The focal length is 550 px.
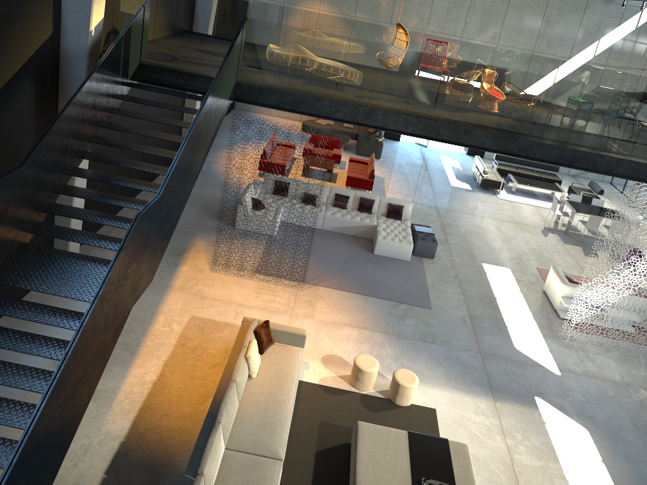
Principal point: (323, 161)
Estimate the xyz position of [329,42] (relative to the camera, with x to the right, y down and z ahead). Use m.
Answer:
(0.30, -5.91, 27.54)

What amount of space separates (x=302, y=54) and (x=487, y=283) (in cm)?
915

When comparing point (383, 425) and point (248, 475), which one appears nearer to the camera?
point (248, 475)

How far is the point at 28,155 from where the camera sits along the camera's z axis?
6.90 meters

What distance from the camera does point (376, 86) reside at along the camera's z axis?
1552cm

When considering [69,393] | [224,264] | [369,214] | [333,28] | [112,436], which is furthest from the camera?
[333,28]

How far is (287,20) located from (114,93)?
22.1m

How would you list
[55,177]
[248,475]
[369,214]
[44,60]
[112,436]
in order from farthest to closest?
[369,214]
[44,60]
[55,177]
[112,436]
[248,475]

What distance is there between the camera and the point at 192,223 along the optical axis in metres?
12.7

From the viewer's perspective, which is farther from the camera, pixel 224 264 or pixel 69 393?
pixel 224 264

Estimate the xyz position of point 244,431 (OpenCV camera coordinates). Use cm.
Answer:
(-98, 336, 690)

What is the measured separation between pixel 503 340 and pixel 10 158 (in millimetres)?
9003

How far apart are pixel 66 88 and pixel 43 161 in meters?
2.12

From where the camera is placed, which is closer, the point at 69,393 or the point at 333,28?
the point at 69,393

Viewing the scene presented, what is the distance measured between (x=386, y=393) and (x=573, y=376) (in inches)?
146

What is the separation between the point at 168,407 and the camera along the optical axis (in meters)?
7.54

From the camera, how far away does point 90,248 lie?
10935 mm

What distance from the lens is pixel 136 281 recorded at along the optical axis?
6454mm

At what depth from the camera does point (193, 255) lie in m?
11.4

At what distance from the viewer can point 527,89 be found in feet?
70.0

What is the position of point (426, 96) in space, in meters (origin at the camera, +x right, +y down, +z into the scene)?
(2.64, -1.65, 14.19)

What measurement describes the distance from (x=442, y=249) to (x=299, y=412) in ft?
22.9

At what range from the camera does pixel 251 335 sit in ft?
26.9
